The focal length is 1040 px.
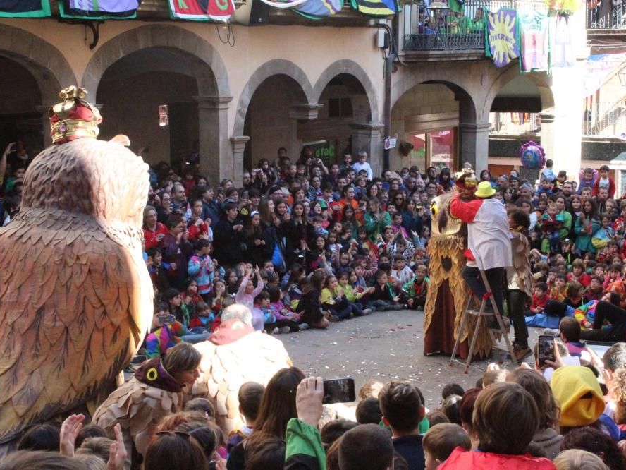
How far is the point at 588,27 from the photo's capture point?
1168 inches

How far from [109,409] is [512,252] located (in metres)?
5.71

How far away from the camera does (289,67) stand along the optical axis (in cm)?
1832

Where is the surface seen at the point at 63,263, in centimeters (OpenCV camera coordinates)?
(-128, 15, 531)

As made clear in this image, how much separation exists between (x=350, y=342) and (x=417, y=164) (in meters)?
18.5

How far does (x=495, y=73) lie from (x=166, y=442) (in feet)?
70.2

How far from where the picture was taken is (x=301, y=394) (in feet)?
14.2

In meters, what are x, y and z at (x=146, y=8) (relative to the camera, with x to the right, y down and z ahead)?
(-2.38, -3.23, 14.78)

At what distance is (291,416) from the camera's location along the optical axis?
474cm

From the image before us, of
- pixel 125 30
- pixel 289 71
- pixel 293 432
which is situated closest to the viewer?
pixel 293 432

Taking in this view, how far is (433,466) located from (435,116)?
75.8ft

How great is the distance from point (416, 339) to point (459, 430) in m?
7.02

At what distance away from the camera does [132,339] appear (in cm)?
551

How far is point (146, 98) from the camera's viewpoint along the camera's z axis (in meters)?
19.4

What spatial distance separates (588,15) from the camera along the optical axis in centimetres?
2974

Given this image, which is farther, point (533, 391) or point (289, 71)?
point (289, 71)

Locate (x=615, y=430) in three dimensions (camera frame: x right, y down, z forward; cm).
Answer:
(149, 96, 514)

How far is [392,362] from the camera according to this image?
34.0 ft

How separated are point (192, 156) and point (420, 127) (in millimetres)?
9089

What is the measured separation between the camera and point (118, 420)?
205 inches

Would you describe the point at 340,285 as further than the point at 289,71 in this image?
No

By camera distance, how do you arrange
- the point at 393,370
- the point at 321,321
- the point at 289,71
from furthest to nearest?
the point at 289,71, the point at 321,321, the point at 393,370
